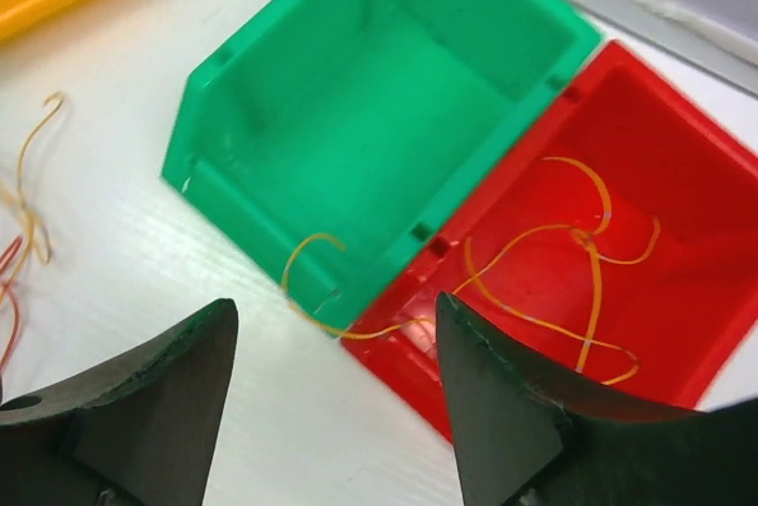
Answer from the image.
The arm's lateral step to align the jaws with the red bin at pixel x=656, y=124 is 14 centimeters to the right.
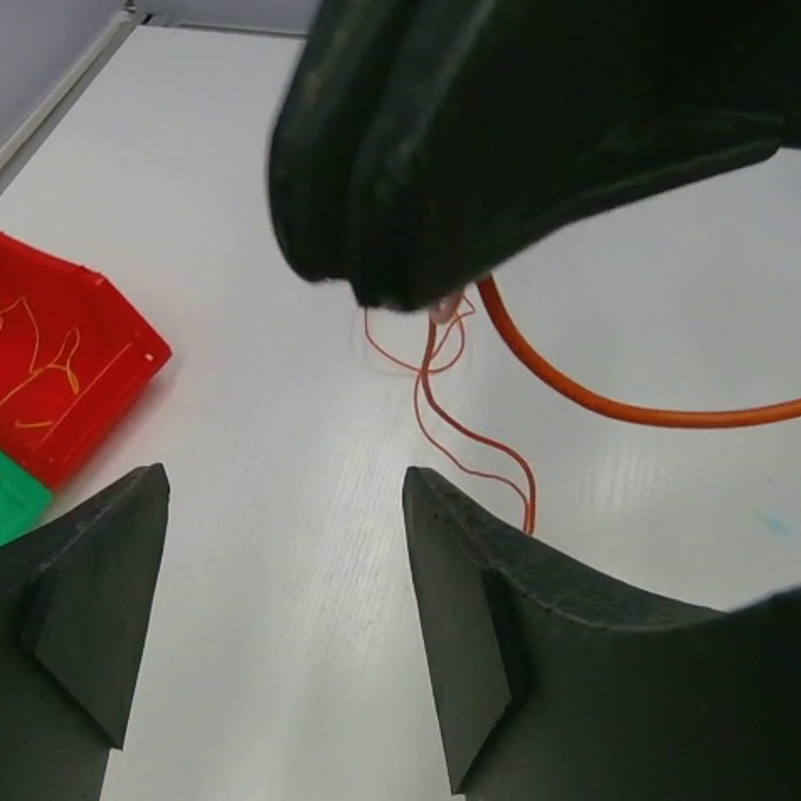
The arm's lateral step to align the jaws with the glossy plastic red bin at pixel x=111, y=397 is 12 centimeters to the left.
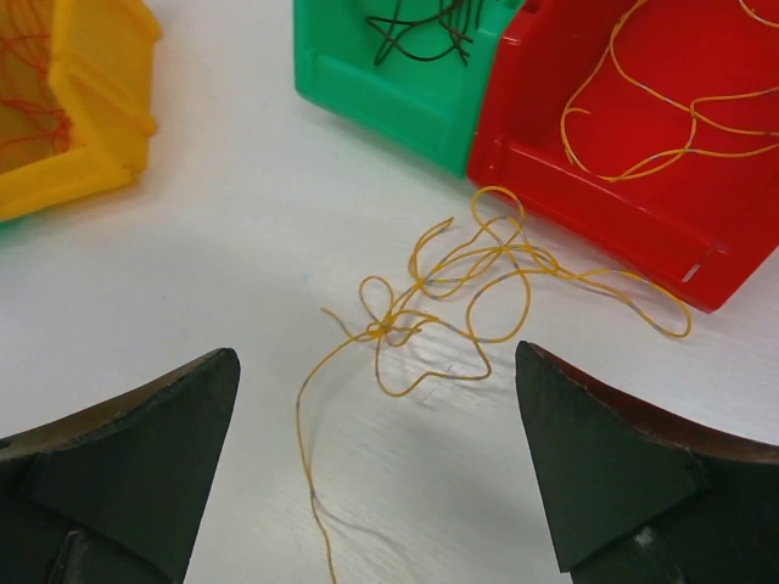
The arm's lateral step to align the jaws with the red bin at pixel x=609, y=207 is 9 centimeters to the right.
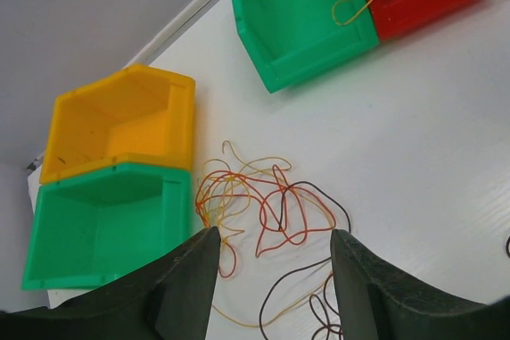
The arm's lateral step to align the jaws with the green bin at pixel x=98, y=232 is 24 centimeters to the left.
